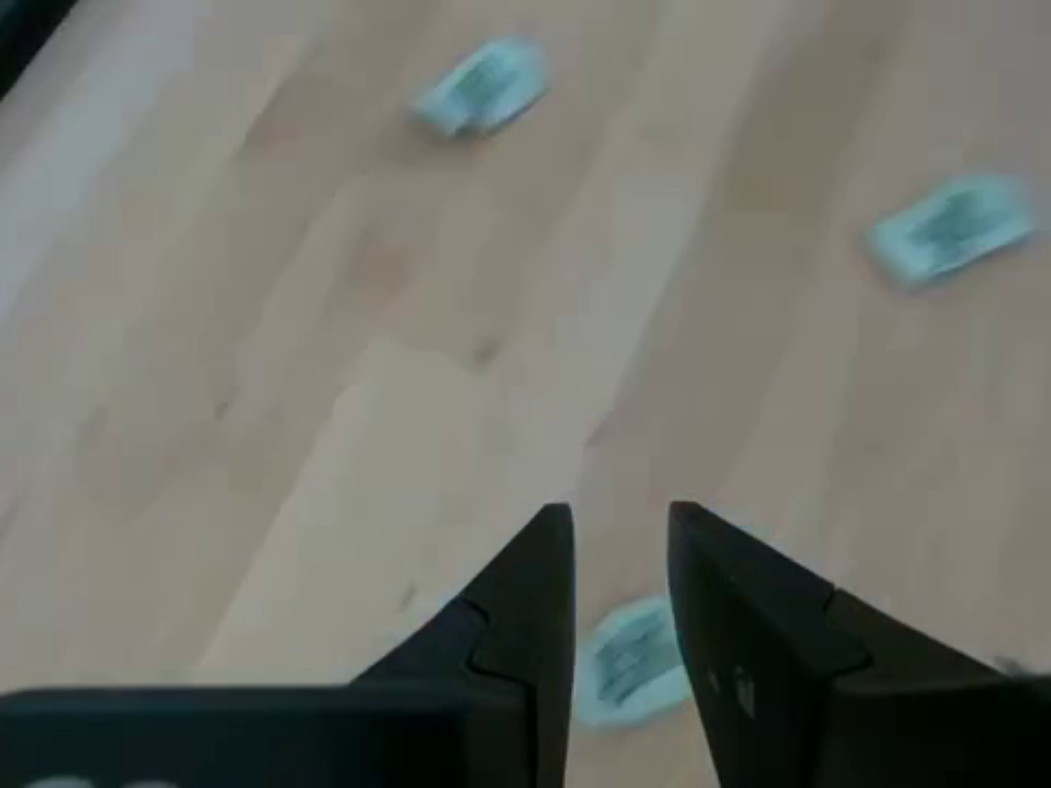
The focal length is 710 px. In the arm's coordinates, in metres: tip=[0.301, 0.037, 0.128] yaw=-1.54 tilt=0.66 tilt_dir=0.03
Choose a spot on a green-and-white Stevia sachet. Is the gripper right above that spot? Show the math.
Green-and-white Stevia sachet: at (973, 217)
Going straight down, the gripper lands at: (583, 583)
Offset right in the picture ≈ 0.152 m
Offset up in the picture ≈ 0.134 m
Picture right, in the arm's axes = (cos(yaw), sin(yaw)) = (cos(-1.54), sin(-1.54)) = (0.031, -1.000)
Picture up, in the arm's axes = (-sin(yaw), cos(yaw)) = (1.000, 0.031)
Move = offset right × picture right + offset up × picture up = 0.152 × (0.031, -1.000) + 0.134 × (1.000, 0.031) = (0.139, -0.148) m
New position = tip + move = (0.301, 0.037) + (0.139, -0.148) = (0.440, -0.111) m
Length of the move = √(0.139² + (-0.148)²) = 0.203 m
Lined up (within 0.02 m)? 0.203 ≥ 0.02, so no
